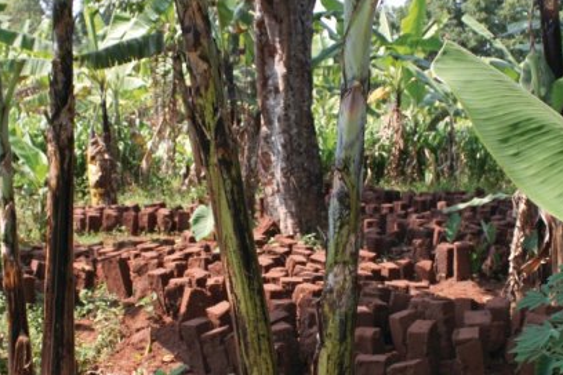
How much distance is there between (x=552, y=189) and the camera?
2.32 metres

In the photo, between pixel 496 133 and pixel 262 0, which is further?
pixel 262 0

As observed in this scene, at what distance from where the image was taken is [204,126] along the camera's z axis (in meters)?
3.25

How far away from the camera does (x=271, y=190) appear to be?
27.0 feet

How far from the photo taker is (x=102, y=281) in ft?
21.7

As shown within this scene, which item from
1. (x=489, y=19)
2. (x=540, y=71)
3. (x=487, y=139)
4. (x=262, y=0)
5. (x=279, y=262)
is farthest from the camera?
(x=489, y=19)

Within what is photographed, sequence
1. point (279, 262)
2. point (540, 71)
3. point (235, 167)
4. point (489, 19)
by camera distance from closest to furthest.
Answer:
point (235, 167) < point (540, 71) < point (279, 262) < point (489, 19)

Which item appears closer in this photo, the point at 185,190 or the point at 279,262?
the point at 279,262

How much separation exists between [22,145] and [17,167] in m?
0.86

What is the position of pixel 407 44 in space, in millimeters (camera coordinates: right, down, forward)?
(1530, -1728, 10963)

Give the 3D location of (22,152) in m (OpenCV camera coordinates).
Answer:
(-3.01, -0.41, 10.51)

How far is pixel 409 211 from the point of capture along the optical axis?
828 centimetres

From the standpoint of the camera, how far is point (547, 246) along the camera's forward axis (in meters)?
5.00

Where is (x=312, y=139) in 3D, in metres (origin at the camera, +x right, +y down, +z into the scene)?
(0.28, -0.43, 8.17)

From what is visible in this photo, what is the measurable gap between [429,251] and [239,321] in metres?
3.69

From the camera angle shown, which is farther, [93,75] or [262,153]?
[93,75]

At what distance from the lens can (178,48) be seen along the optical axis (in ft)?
13.0

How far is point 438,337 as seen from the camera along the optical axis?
4.31m

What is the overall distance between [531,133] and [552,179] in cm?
14

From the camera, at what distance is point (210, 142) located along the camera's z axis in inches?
128

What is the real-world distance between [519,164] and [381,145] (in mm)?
10324

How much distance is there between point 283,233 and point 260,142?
3.17ft

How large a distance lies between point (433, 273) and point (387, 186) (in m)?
6.08
